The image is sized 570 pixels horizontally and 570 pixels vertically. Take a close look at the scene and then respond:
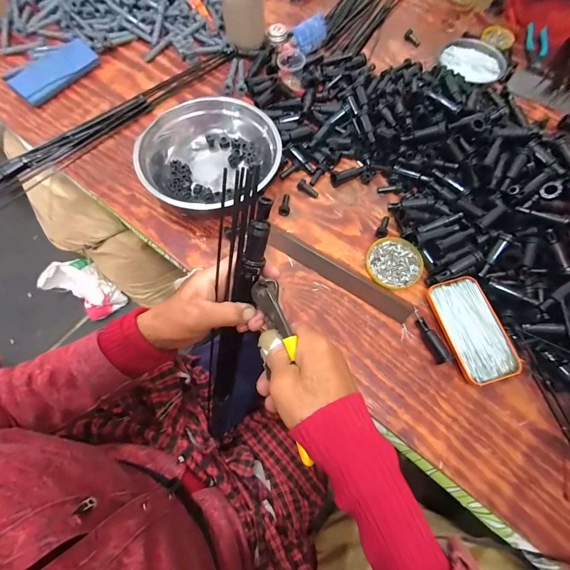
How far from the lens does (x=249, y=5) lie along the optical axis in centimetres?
59.5

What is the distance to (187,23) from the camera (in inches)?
25.78

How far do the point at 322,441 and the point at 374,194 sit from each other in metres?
0.436

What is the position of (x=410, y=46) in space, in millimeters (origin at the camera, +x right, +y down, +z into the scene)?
(277, -526, 680)

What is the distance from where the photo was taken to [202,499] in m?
0.380

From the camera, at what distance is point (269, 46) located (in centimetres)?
63.7

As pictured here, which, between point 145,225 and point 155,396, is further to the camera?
point 145,225

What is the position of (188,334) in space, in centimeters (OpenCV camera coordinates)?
(-9.1, 4.7, 28.1)

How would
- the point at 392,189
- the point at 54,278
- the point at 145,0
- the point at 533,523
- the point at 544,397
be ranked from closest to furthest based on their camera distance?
1. the point at 533,523
2. the point at 544,397
3. the point at 392,189
4. the point at 145,0
5. the point at 54,278

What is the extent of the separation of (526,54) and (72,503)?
41.79 inches

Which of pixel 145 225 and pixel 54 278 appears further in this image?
pixel 54 278

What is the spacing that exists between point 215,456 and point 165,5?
2.920 feet

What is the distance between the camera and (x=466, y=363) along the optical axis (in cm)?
40.6

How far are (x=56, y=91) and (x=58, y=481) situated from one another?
0.692 meters

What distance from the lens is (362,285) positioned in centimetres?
45.7

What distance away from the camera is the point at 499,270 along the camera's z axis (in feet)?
1.425

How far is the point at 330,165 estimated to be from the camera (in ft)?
1.719

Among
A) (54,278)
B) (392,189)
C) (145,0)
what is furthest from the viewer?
(54,278)

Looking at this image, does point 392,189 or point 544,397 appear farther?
point 392,189

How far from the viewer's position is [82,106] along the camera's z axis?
581 mm

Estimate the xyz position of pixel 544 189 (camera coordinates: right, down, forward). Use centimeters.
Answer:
(38.5, -14.1, 45.2)

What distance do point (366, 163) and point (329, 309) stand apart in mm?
276

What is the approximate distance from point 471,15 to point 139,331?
3.253 feet
